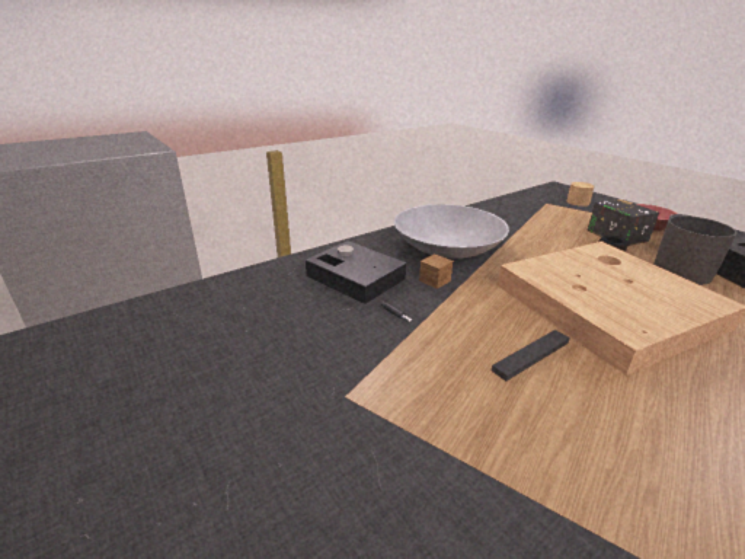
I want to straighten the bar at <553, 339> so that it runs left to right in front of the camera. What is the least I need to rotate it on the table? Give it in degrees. Approx. 35 degrees
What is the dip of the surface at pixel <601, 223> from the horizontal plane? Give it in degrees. Approx. 90 degrees
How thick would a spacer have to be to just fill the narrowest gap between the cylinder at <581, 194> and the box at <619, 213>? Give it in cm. Approx. 11.0 cm
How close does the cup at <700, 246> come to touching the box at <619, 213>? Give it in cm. Approx. 5.6 cm
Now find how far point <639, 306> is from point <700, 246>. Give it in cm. Approx. 17.5 cm
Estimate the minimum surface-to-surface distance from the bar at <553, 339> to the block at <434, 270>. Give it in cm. Approx. 15.1 cm
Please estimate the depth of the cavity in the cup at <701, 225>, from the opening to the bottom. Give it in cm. Approx. 7.1 cm
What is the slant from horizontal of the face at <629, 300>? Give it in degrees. Approx. 0 degrees
